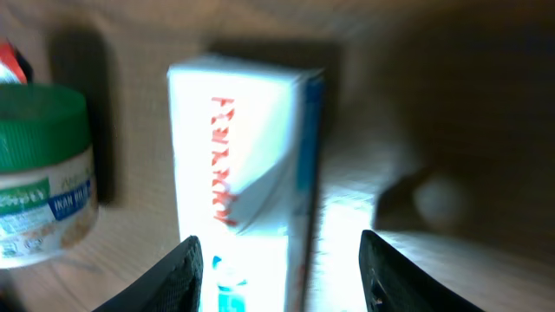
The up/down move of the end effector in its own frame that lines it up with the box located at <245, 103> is 5.0 centimeters up.
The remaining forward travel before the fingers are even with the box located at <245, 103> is 1.1 centimeters.
